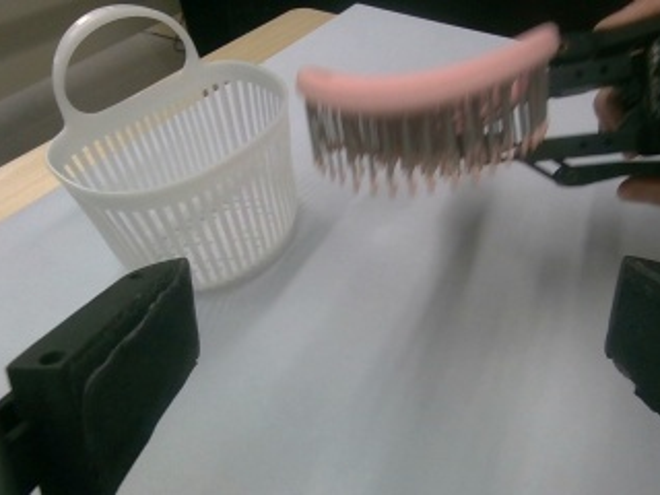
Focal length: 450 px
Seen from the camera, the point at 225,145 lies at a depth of 336 millimetres.
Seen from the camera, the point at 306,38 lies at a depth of 540 millimetres.
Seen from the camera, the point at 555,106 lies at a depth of 420 millimetres.
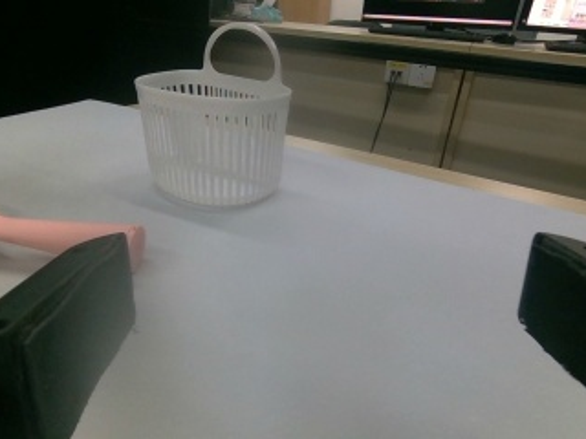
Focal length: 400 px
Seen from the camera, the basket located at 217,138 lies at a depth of 308 millimetres.
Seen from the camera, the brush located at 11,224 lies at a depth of 245 millimetres.
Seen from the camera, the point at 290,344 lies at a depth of 213 millimetres.
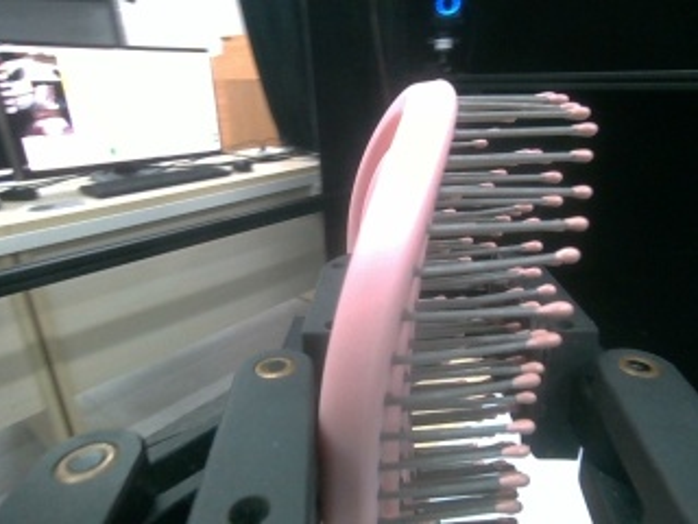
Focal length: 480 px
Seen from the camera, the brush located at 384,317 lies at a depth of 64 millimetres.
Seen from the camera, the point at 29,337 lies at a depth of 1213 millimetres.
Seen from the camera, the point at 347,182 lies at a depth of 1336 millimetres.
